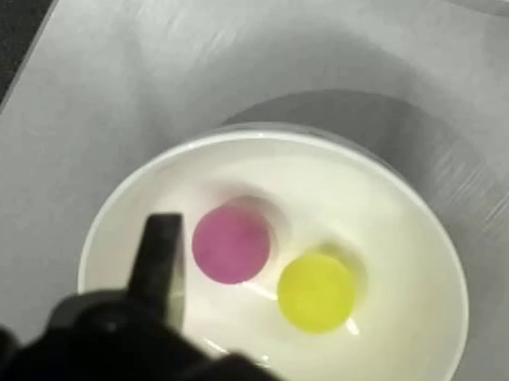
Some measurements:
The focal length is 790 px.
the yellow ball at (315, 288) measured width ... 39 millimeters
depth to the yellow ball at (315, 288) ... 394 millimeters
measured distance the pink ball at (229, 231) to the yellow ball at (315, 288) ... 51 millimeters
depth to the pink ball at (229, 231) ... 398 millimeters
